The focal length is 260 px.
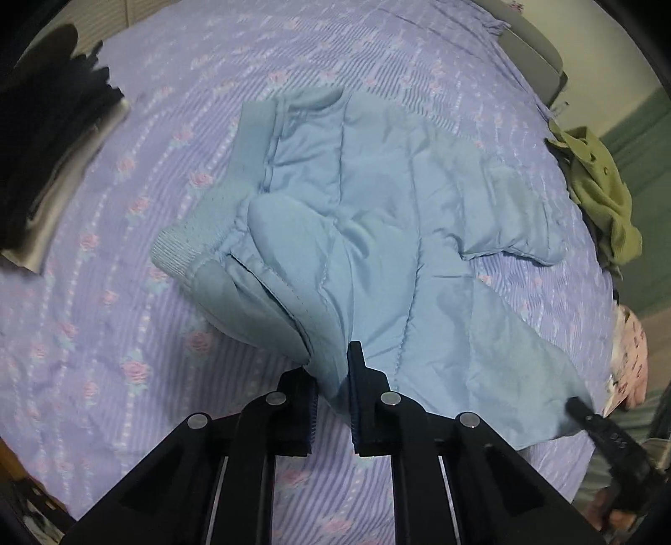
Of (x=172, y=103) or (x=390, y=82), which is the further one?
(x=390, y=82)

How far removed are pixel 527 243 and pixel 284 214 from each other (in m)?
0.31

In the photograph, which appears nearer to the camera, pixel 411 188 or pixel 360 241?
pixel 360 241

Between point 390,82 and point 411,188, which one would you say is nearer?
point 411,188

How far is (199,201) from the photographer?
194 millimetres

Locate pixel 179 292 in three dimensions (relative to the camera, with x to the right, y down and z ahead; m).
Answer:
(-0.120, 0.006, 0.178)

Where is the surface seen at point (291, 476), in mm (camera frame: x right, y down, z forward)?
(-32, 152, 163)

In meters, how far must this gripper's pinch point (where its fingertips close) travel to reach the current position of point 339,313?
0.04

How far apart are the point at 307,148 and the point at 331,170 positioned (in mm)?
28

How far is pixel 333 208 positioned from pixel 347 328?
0.308ft

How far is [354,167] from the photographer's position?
0.20m

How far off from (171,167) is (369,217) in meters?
0.19

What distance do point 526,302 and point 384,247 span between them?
24.7 cm

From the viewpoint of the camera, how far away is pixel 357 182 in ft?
0.66

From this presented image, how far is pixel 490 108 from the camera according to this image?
381 millimetres

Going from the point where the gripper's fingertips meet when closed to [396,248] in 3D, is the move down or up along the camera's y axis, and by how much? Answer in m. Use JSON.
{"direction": "up", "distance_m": 0.064}

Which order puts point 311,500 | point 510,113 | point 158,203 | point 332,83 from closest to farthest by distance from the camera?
point 311,500 < point 158,203 < point 332,83 < point 510,113

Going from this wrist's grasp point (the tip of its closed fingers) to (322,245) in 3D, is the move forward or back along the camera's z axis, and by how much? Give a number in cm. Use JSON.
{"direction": "forward", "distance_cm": 4.7}

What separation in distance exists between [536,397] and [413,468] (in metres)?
0.30

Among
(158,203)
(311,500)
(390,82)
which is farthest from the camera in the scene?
(390,82)

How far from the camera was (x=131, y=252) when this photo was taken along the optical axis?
0.562 feet

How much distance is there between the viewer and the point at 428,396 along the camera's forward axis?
17.5cm

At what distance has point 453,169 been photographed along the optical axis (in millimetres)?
233

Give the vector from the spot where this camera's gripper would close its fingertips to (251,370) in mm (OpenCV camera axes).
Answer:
(-60, 29, 50)

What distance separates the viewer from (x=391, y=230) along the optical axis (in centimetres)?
19.7

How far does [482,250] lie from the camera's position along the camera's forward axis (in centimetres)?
23.8

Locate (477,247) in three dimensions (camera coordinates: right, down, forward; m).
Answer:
(0.148, -0.039, 0.230)
